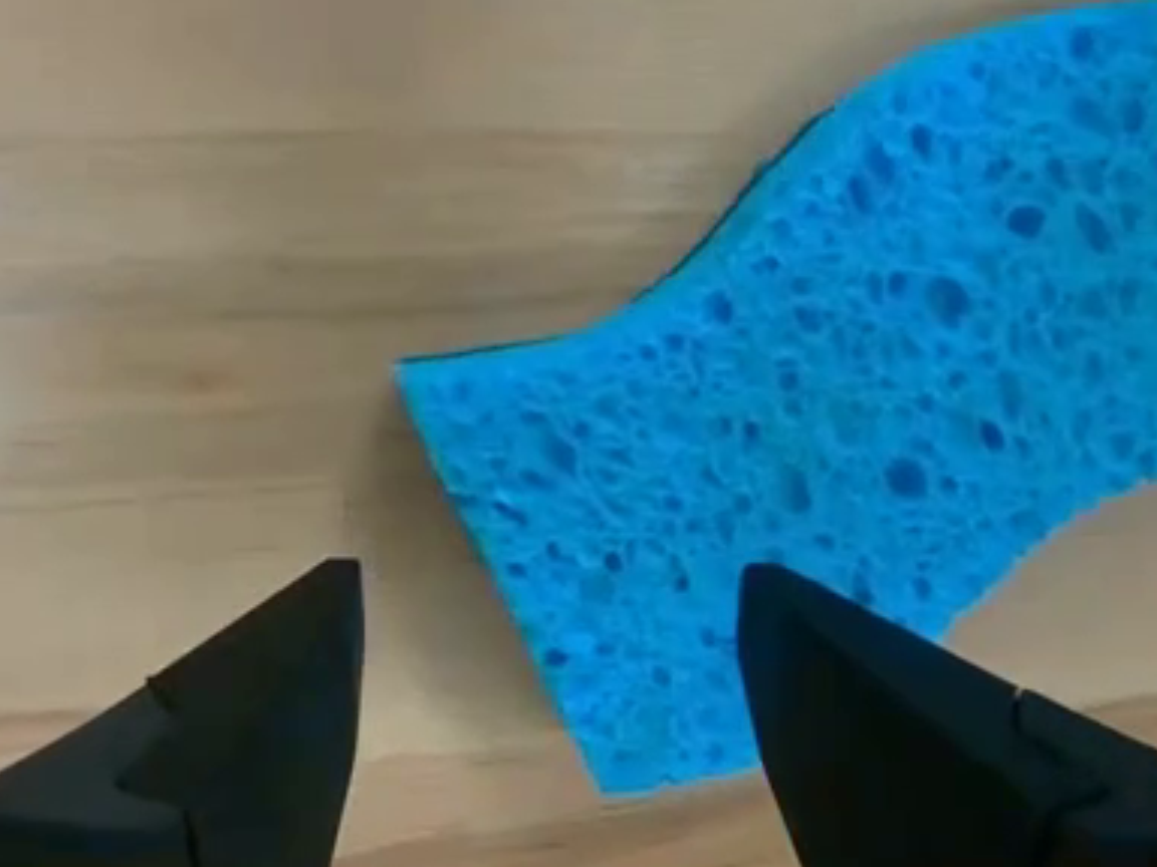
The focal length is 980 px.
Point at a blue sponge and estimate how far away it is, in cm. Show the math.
Position in the image: (881, 540)
Opposite edges: (758, 176), (997, 580)
Apparent size = √((997 - 758)² + (580 - 176)²) = 469 px
Real size ≈ 6.3 cm
Distance from the camera = focal length · real size / apparent size = 980 · 6.3 / 469 = 13.2 cm
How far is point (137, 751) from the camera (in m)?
0.06
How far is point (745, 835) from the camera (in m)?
0.15
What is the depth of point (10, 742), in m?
0.14
